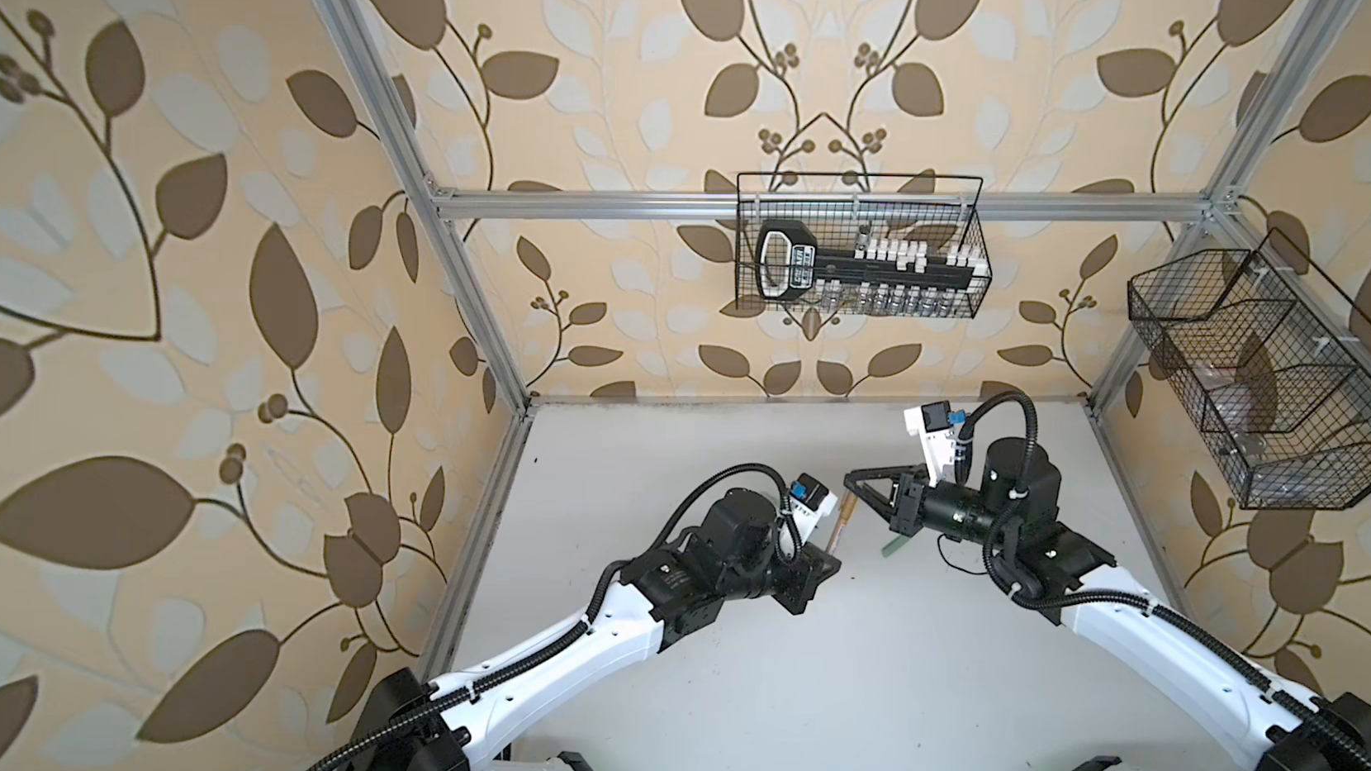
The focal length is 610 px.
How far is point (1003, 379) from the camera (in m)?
1.223
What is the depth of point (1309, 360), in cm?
73.6
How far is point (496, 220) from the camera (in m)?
0.973
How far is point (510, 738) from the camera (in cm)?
45.4
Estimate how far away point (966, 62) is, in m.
0.794
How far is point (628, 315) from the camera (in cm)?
110.6
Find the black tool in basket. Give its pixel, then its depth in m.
(789, 267), 0.854 m
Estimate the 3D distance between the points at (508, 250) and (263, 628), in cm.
65.0
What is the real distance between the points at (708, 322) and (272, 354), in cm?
63.7
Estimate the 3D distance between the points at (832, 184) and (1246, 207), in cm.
60.4
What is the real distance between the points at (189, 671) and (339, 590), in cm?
19.4
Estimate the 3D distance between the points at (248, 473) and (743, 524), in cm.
52.6
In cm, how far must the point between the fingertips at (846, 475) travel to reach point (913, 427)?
10.8
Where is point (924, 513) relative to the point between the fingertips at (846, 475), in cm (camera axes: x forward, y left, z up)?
-6.8, -7.7, -4.0
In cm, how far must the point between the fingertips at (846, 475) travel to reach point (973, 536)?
16.5
